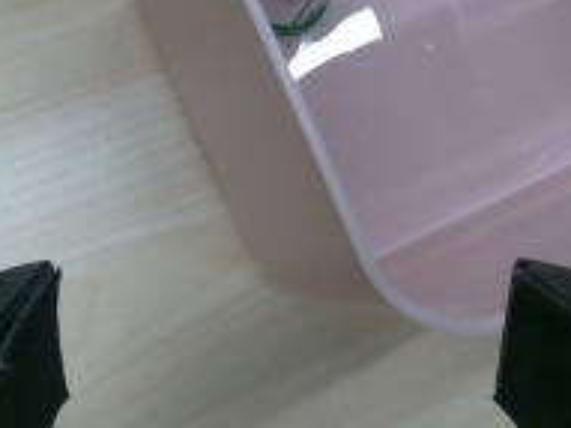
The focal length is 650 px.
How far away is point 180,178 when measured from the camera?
9.87 inches

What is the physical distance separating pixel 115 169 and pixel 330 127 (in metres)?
0.088

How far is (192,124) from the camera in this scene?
0.250m

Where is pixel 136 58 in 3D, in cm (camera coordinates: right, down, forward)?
(-5.8, -6.0, 25.0)

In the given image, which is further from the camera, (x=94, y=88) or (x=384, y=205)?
(x=384, y=205)

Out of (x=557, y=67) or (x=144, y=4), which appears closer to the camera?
(x=144, y=4)

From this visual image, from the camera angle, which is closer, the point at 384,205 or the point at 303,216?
the point at 303,216

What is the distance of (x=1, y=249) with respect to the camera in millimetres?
230

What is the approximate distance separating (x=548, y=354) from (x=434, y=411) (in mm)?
192

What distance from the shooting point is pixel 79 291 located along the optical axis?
237 millimetres

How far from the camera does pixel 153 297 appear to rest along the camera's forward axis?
244 millimetres

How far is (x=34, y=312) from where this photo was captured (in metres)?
0.083

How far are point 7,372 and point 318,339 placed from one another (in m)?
0.193

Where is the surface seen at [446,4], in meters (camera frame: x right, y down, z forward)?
(0.067, -0.087, 0.288)

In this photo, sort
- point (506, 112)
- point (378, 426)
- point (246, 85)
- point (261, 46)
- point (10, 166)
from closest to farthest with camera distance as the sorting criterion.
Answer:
point (261, 46) → point (246, 85) → point (10, 166) → point (378, 426) → point (506, 112)

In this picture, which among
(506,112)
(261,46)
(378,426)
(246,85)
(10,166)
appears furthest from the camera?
(506,112)

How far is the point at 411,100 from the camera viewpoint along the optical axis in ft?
0.918

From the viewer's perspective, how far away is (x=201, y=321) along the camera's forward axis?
0.248m

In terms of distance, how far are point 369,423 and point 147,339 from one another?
0.315ft

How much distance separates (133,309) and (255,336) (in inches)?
1.93

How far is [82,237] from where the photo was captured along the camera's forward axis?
0.239m

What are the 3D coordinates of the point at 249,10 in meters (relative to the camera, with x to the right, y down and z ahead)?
(-0.008, -0.040, 0.132)

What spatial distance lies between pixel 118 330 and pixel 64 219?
4.6 centimetres
